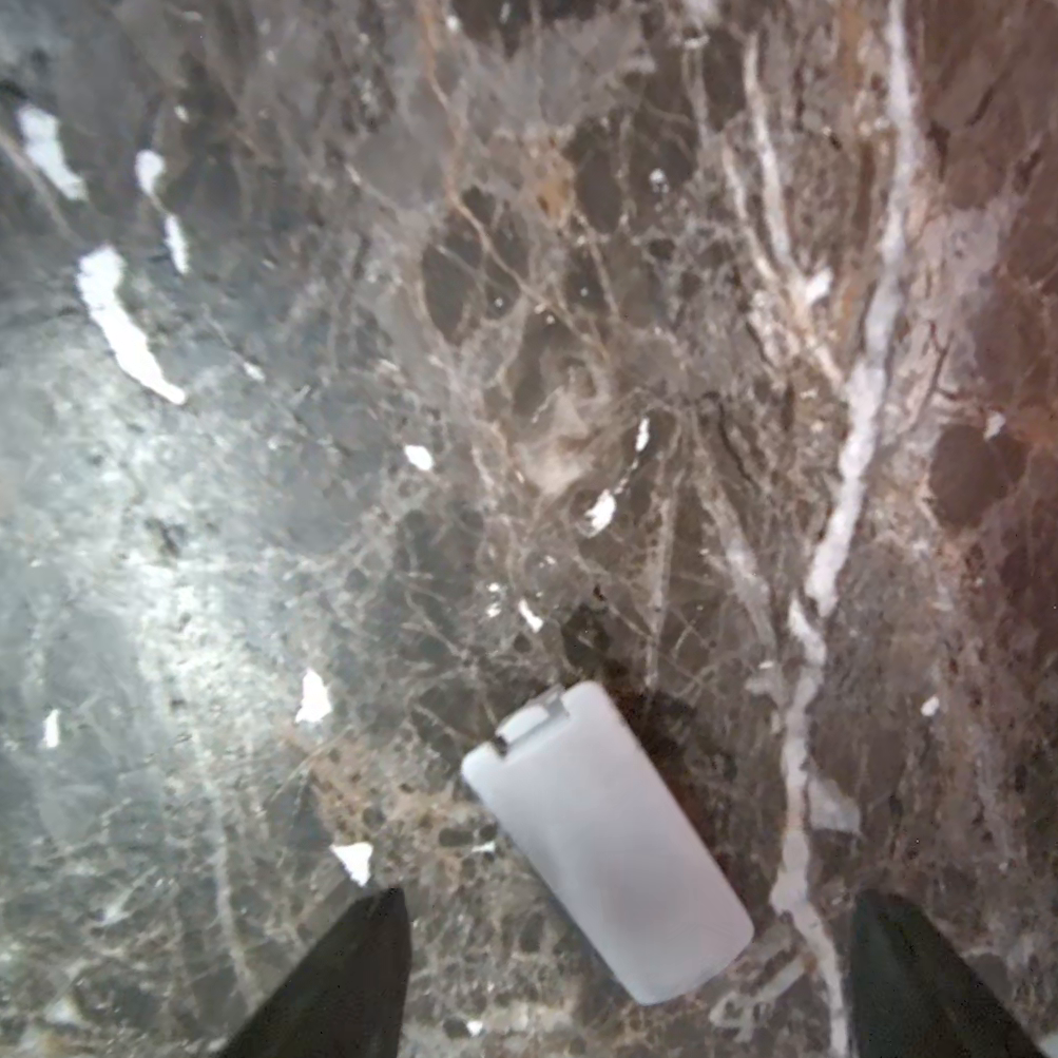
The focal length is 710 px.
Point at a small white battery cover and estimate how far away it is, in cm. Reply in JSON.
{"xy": [565, 778], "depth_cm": 11.2}
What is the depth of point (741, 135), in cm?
10.3
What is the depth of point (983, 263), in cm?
11.0
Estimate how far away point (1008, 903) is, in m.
0.135
